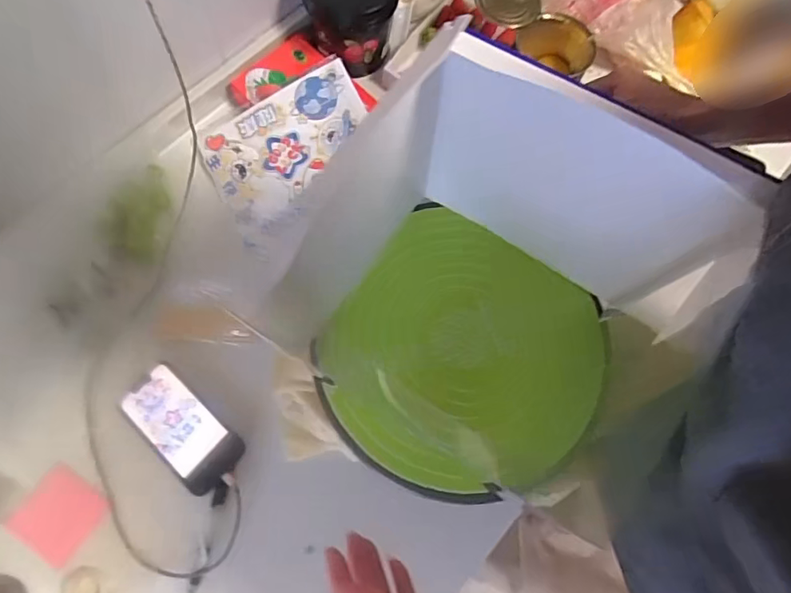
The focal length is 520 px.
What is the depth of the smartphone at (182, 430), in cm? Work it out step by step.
Opposite edges: (140, 382), (229, 474)
Physical size parallel to the image plane ≈ 14.3 cm
Size in pixels = √((229 - 140)² + (474 - 382)²) = 128 px
Depth = focal length × physical size / size in pixels = 520 × 14.3 / 128 = 58.1 cm
